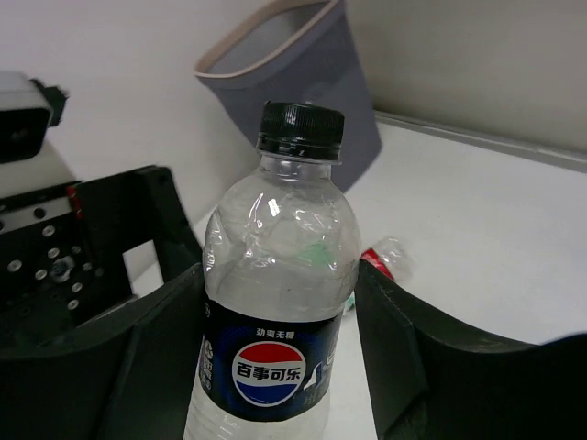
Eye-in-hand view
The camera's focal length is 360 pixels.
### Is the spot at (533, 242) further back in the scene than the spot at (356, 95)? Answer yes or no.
No.

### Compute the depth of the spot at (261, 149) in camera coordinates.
Around 0.13 m.

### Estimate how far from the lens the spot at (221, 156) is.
Around 0.87 m.

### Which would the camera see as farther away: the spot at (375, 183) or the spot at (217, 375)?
The spot at (375, 183).

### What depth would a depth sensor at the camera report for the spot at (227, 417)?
Around 0.13 m.

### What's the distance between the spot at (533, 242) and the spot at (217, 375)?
Around 0.49 m.

